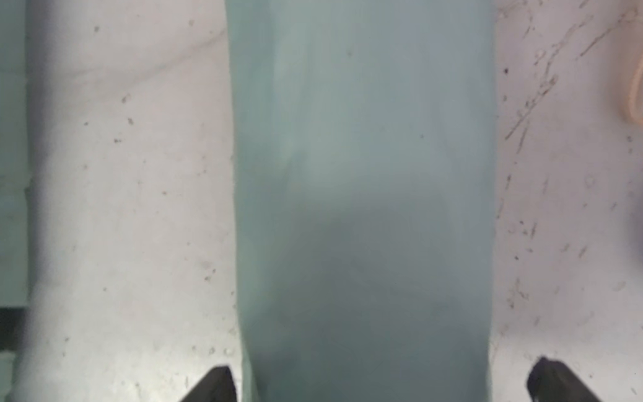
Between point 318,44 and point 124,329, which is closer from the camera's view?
point 318,44

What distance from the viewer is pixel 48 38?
13.6 cm

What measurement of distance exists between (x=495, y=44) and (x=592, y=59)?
0.107 ft

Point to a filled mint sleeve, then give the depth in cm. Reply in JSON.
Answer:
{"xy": [362, 75], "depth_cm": 10.4}

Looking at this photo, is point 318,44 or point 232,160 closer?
point 318,44

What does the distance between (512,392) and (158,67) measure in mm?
146

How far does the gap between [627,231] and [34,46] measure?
19.4 centimetres

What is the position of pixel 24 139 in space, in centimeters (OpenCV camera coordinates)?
(-8.2, -1.7, 13.0)

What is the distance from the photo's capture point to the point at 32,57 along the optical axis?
0.137 metres

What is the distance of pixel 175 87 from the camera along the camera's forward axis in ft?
0.440

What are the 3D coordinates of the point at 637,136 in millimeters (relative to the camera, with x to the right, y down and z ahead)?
(104, -19, 122)

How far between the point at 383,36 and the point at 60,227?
0.110m

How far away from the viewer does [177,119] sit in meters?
0.135

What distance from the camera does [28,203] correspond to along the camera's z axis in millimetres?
140

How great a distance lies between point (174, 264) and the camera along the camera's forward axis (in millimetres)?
138

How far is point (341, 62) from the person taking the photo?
0.340 feet

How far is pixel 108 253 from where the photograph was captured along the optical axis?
14.0cm

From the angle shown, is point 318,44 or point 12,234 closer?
point 318,44
